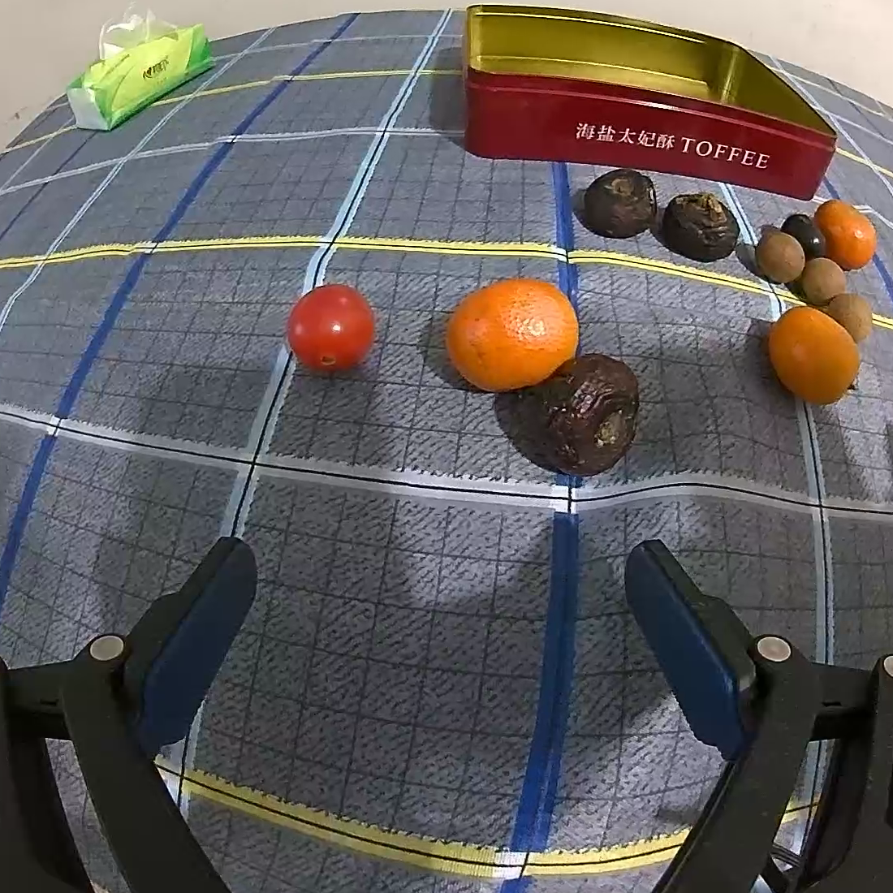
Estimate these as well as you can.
Across, is the red tomato bigger than 68 mm?
A) Yes
B) No
B)
Tell me: the dark wrinkled fruit or the empty red toffee tin, which is nearer the camera?
A) the empty red toffee tin
B) the dark wrinkled fruit
B)
How far off is the red tomato from whoever took this picture?
A) 158 mm
B) 105 mm
A)
Quick check: how far is the dark wrinkled fruit at column 580, row 416 from the empty red toffee tin at column 649, row 115?
A) 882 mm
B) 188 mm
C) 527 mm
D) 314 mm
B)
Distance of the green tissue pack from the lens?
A) 91 mm
B) 170 mm
C) 317 mm
D) 593 mm
C)
